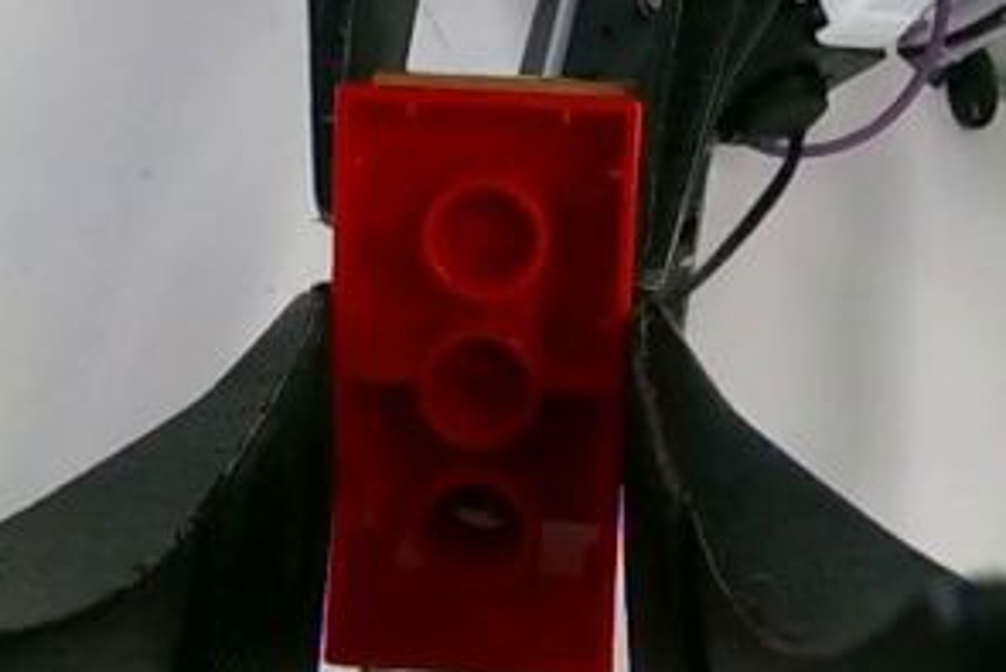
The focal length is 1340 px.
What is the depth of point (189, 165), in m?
0.487
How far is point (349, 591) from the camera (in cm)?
13.9
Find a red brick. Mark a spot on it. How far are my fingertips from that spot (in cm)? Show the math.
Where the fingertips would meet: at (484, 324), depth ≈ 14.9 cm
Red brick: at (482, 380), depth ≈ 13.6 cm
Ahead = object depth − fingertip depth = 13.6 − 14.9 = -1.3 cm
Right of the fingertips ≈ 0.0 cm
Down from the fingertips ≈ 0.4 cm
Straight-line distance = √(ahead² + right² + down²) = √((-1.3)² + 0.0² + 0.4²) = 1.4 cm
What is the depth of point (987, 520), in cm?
75.3
